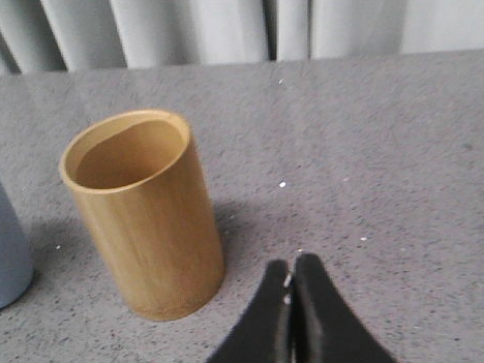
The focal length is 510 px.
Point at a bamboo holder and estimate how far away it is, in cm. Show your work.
Pixel: (129, 169)
Opposite edges: (108, 118), (202, 304)
Apparent size = √((202 - 108)² + (304 - 118)²) = 208 px
Physical size ≈ 14.7 cm
Depth = focal length × physical size / apparent size = 510 × 14.7 / 208 = 36.0 cm
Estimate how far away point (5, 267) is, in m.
0.370
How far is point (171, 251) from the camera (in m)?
0.326
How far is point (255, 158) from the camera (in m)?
0.504
